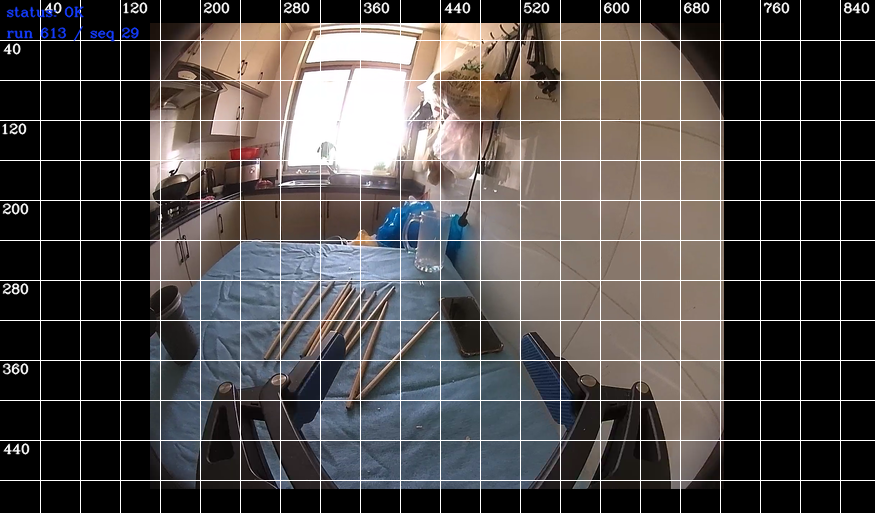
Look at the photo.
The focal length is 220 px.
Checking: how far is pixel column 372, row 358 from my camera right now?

11.8in

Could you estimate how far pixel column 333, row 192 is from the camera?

53.9in

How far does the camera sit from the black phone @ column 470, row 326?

15.6in

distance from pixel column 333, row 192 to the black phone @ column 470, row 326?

55.2in

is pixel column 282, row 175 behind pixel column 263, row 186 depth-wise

yep

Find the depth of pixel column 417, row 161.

63.9in

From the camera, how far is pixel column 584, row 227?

12.8in

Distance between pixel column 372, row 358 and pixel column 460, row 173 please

26.0in

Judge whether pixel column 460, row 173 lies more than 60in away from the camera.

nope

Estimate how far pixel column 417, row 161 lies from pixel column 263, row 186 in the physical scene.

50.3in

